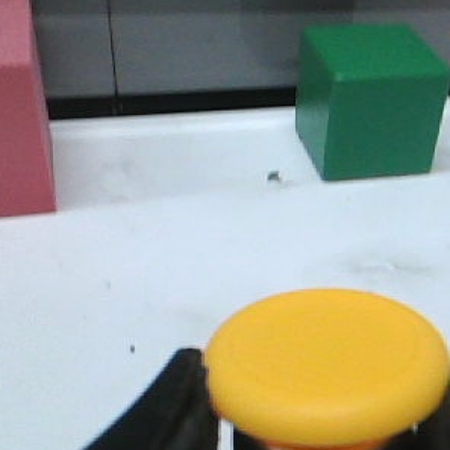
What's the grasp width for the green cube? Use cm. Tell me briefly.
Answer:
I'd put it at 6.4 centimetres.
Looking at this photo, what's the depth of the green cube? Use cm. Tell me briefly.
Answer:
It's about 28.1 centimetres away.
